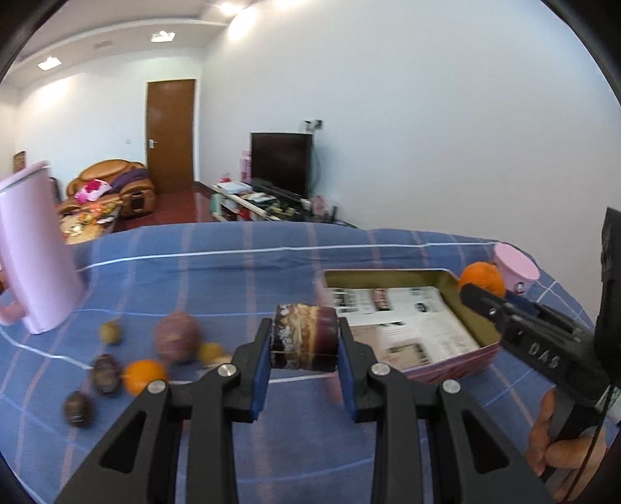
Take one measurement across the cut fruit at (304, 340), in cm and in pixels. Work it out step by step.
Real size ~ 3.1 cm
Edges: (302, 369), (307, 304)
Apparent size = sqrt((307 - 302)**2 + (369 - 304)**2) = 65 px
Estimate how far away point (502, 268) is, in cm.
28.4
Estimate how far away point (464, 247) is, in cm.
37.0
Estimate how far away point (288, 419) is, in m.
0.165
